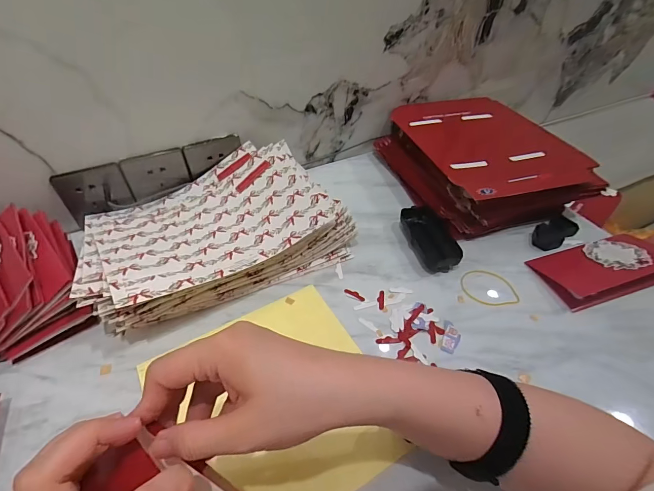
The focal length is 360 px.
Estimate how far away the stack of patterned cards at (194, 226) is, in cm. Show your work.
Edge pixels: (72, 298), (339, 200)
Real span ≈ 37.6 cm
Span in the image = √((339 - 72)² + (298 - 200)²) = 284 px
Distance = focal length · real span / span in the image = 360 · 37.6 / 284 = 47.7 cm
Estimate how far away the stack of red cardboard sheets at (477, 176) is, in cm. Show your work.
Edge pixels: (393, 109), (560, 210)
Real span ≈ 31.9 cm
Span in the image = √((560 - 393)² + (210 - 109)²) = 195 px
Distance = focal length · real span / span in the image = 360 · 31.9 / 195 = 58.9 cm
